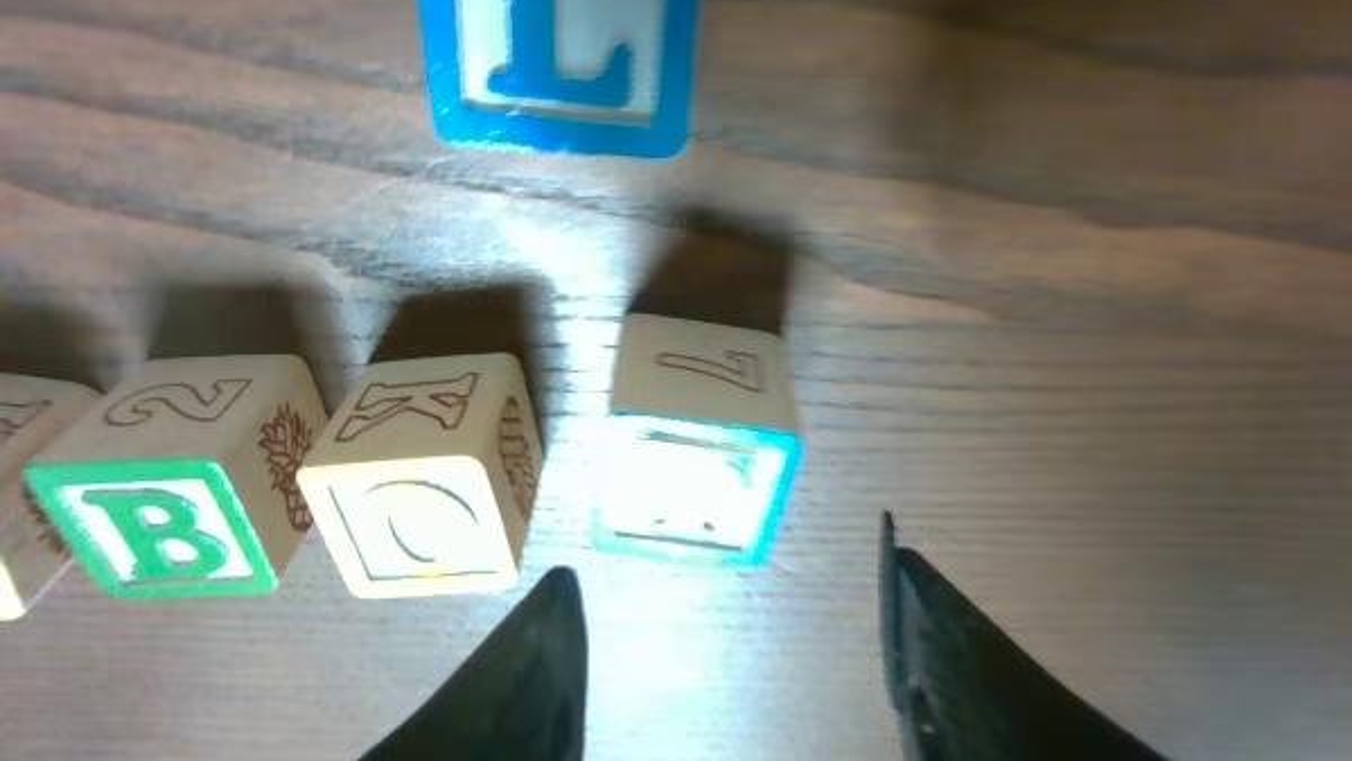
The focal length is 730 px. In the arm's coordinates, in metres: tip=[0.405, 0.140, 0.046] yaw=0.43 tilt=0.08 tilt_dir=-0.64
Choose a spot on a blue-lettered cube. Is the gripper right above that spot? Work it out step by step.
Blue-lettered cube: at (705, 448)
Going straight down, the gripper lands at: (709, 498)
Offset right in the picture ~ 0.000 m
Offset up in the picture ~ 0.010 m
Picture right, in the arm's axes = (cos(yaw), sin(yaw)) = (cos(0.43), sin(0.43)) = (0.909, 0.417)
Picture up, in the arm's axes = (-sin(yaw), cos(yaw)) = (-0.417, 0.909)
Move = offset right * picture right + offset up * picture up = 0.000 * (0.909, 0.417) + 0.010 * (-0.417, 0.909) = (-0.004, 0.009) m
New position = tip + move = (0.405, 0.140) + (-0.004, 0.009) = (0.401, 0.149) m
Distance to move = sqrt((-0.004)**2 + 0.009**2) = 0.010 m
Lined up (within 0.02 m)? 0.010 < 0.02, so yes
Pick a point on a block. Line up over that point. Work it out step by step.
Block: at (163, 482)
Going straight down, the gripper lands at: (709, 498)
Offset right in the picture ~ -0.084 m
Offset up in the picture ~ 0.004 m
Picture right, in the arm's axes = (cos(yaw), sin(yaw)) = (cos(0.43), sin(0.43)) = (0.909, 0.417)
Picture up, in the arm's axes = (-sin(yaw), cos(yaw)) = (-0.417, 0.909)
Move = offset right * picture right + offset up * picture up = -0.084 * (0.909, 0.417) + 0.004 * (-0.417, 0.909) = (-0.078, -0.031) m
New position = tip + move = (0.405, 0.140) + (-0.078, -0.031) = (0.327, 0.109) m
Distance to move = sqrt((-0.078)**2 + (-0.031)**2) = 0.084 m
Already lined up (within 0.02 m)? 0.084 >= 0.02, so no
